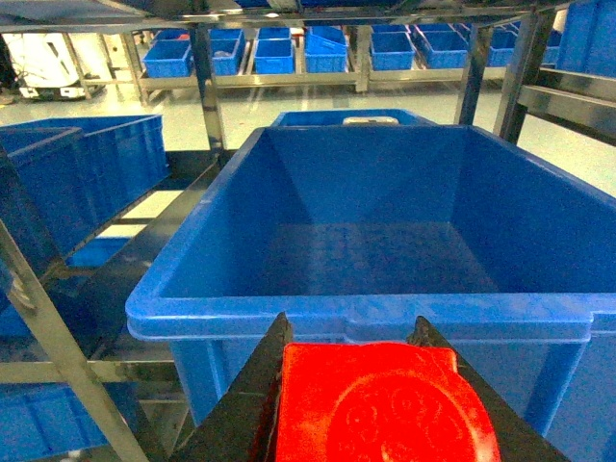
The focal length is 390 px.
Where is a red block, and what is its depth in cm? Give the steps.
Pixel: (380, 405)
Edges: (279, 401), (481, 401)
Span in pixels = 481 − 279 = 202 px
Physical span ≈ 3.4 cm
Depth = focal length × physical span ÷ span in pixels = 390 × 3.4 ÷ 202 = 6.6 cm
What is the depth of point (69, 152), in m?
0.620
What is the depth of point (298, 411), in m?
0.063
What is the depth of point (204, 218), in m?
0.307
